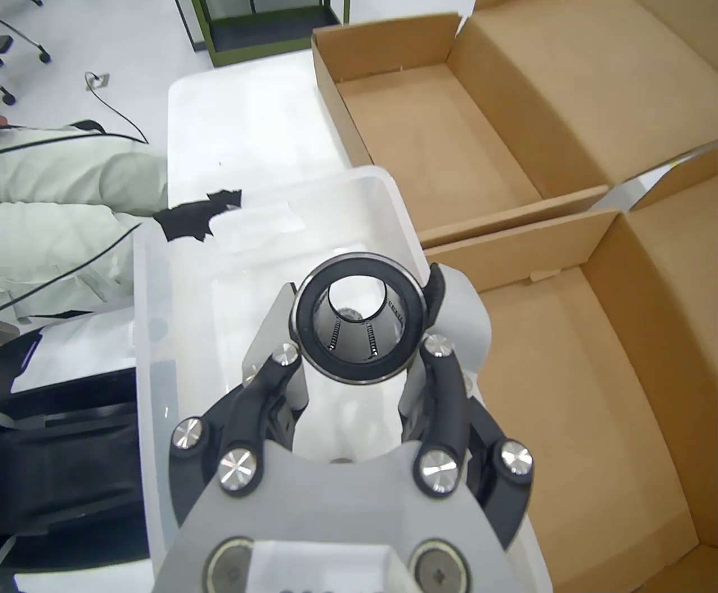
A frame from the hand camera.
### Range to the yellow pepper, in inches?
I can't find the yellow pepper in this picture.

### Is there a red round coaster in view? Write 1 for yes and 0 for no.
0

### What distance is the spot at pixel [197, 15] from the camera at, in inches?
It's about 40.3 inches away.

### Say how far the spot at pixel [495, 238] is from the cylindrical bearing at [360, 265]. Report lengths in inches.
Just about 6.3 inches.

